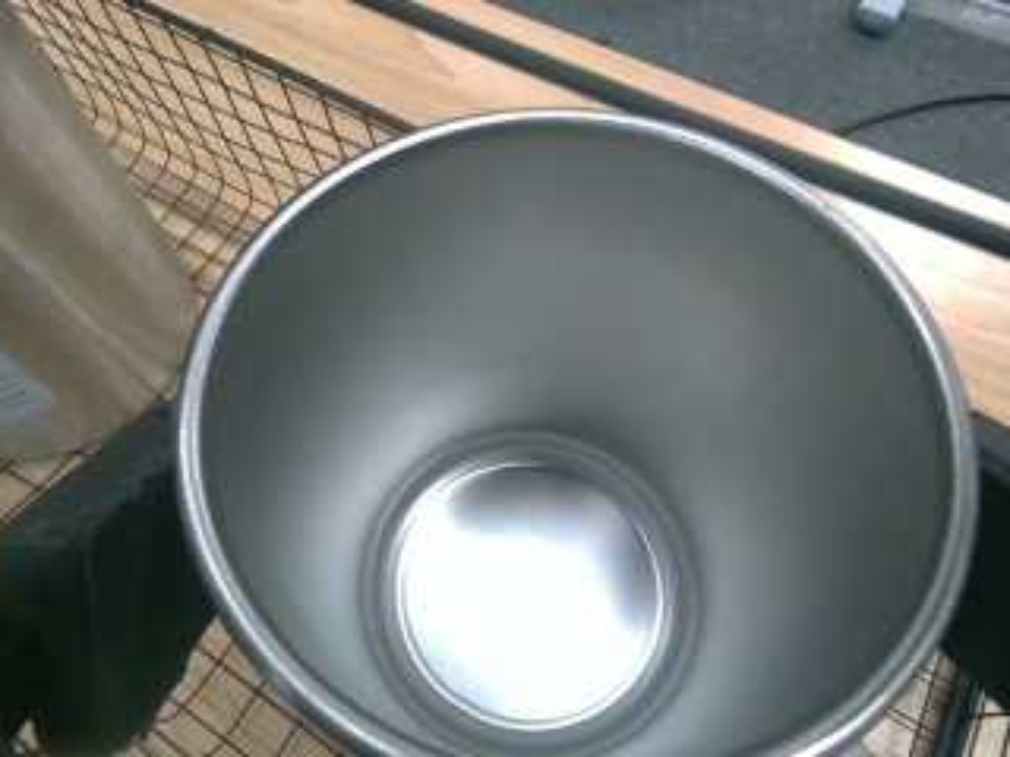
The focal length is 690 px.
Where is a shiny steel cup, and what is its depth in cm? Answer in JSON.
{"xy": [572, 436], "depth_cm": 12.2}
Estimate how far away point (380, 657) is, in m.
0.100
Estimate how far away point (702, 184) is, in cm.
8.8
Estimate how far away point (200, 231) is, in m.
0.242
